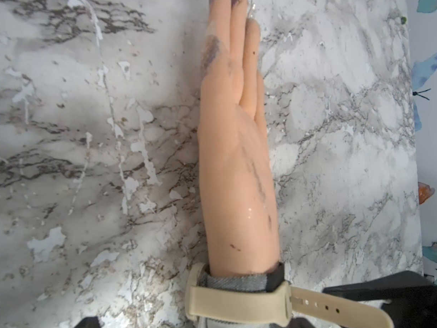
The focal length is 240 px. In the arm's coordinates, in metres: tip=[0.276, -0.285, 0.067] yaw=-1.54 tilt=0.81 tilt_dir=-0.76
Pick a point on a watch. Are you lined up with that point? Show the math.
Watch: pixel (235, 307)
Going straight down, the gripper lands at: (135, 289)
Gap right in the picture ≈ 0.037 m
Gap up in the picture ≈ -0.004 m
Picture right, in the arm's axes = (cos(yaw), sin(yaw)) = (cos(-1.54), sin(-1.54)) = (0.031, -1.000)
Picture up, in the arm's axes = (-sin(yaw), cos(yaw)) = (1.000, 0.031)
Move = gap right * picture right + gap up * picture up = 0.037 * (0.031, -1.000) + (-0.004) * (1.000, 0.031) = (-0.003, -0.037) m
New position = tip + move = (0.276, -0.285) + (-0.003, -0.037) = (0.273, -0.322) m
Distance to move = sqrt((-0.003)^2 + (-0.037)^2) = 0.037 m
Lined up (within 0.02 m)? 0.037 >= 0.02, so no
